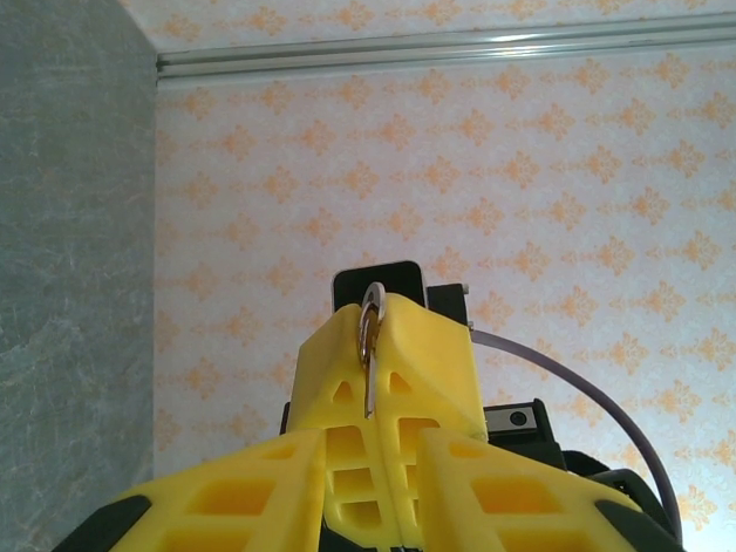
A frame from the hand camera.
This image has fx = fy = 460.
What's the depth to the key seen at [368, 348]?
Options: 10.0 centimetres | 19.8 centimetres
10.0 centimetres
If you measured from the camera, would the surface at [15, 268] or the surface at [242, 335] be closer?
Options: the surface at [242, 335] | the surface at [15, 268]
the surface at [15, 268]
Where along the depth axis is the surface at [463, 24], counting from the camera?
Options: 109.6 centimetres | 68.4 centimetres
68.4 centimetres
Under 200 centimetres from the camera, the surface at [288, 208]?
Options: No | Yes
Yes
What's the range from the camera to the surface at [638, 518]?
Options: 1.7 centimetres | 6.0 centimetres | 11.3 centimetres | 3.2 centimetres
6.0 centimetres
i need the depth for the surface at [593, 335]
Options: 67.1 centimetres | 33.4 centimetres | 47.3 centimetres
67.1 centimetres
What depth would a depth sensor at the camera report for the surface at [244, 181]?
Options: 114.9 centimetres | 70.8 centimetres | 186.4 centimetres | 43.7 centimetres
70.8 centimetres
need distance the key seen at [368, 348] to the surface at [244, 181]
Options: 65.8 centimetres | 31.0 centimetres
65.8 centimetres
